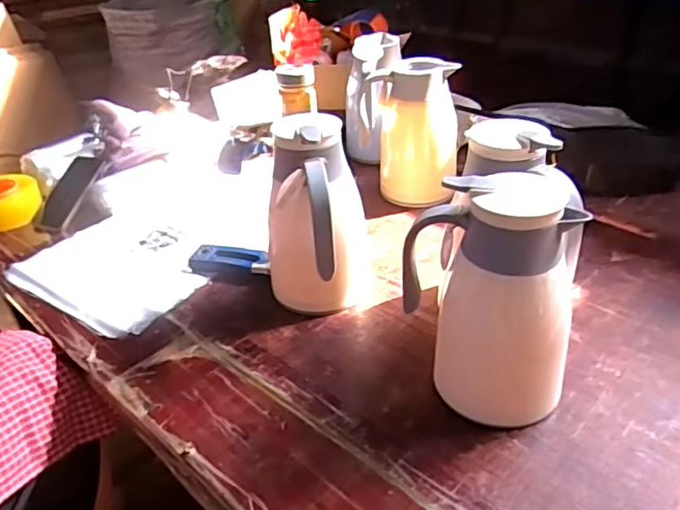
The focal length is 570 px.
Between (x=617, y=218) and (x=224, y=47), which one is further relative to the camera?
(x=224, y=47)

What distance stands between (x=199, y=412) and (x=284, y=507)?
16.1 cm

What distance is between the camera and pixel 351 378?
2.200 ft

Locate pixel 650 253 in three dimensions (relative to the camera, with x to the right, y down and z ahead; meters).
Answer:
(0.449, -0.002, 0.820)

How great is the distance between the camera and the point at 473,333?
0.57 metres

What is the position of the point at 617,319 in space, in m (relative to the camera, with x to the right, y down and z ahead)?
(0.355, 0.083, 0.726)

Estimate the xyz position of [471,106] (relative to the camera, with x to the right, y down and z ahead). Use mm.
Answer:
(271, -305, 1171)

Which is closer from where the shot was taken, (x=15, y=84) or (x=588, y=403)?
(x=588, y=403)

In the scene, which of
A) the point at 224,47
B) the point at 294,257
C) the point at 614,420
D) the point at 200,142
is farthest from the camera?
the point at 224,47

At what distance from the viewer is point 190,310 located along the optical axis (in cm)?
79.2

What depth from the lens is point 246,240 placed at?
3.065 feet

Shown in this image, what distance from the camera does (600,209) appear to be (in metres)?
0.92

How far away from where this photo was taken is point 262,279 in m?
0.84

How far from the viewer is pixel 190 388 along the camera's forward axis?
674 millimetres

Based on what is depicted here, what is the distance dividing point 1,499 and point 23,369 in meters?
0.15

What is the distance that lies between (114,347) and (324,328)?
0.895ft

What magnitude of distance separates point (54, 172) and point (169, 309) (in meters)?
0.47

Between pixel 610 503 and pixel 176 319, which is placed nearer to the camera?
pixel 610 503

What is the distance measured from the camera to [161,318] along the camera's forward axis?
2.543 feet

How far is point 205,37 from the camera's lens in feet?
7.71

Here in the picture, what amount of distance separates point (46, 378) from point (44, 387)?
1.2 cm

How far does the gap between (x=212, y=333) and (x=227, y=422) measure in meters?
0.16

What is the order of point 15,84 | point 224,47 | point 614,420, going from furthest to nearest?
point 224,47 > point 15,84 > point 614,420
